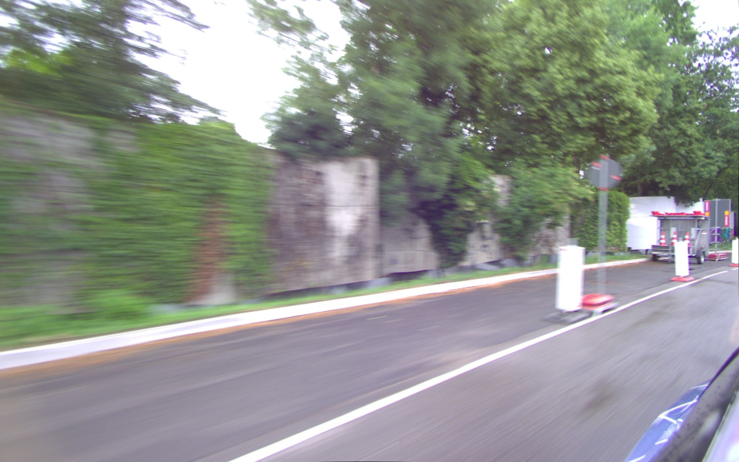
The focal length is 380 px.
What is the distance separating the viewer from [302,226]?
1153 cm

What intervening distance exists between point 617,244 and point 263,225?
23.2 m

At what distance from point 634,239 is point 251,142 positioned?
31294 mm

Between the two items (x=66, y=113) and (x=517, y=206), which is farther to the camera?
(x=517, y=206)

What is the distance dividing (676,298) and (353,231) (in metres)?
8.28

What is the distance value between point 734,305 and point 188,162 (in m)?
12.0

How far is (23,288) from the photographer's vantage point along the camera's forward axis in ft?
22.8

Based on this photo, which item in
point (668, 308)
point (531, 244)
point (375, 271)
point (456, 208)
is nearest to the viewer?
point (668, 308)

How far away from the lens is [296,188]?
37.4 feet

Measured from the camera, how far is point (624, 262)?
61.1 ft

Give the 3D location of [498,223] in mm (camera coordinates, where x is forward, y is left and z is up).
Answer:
(15509, -5435, 106)

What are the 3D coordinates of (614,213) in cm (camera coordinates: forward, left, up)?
(2381, -1555, 80)

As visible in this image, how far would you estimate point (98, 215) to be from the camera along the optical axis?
7927 millimetres

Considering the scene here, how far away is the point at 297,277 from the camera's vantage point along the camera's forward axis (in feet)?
37.6

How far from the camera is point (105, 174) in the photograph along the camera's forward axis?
8034mm

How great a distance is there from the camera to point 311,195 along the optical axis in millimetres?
11705

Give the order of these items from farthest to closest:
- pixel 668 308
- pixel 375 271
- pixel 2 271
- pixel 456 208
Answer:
pixel 456 208, pixel 375 271, pixel 668 308, pixel 2 271

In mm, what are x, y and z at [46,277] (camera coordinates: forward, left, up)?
(7301, 6081, -932)

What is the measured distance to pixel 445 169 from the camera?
13072mm

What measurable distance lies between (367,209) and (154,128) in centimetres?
608

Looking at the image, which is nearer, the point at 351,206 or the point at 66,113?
the point at 66,113

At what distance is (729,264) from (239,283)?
23.4 m

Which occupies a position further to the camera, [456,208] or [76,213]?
[456,208]
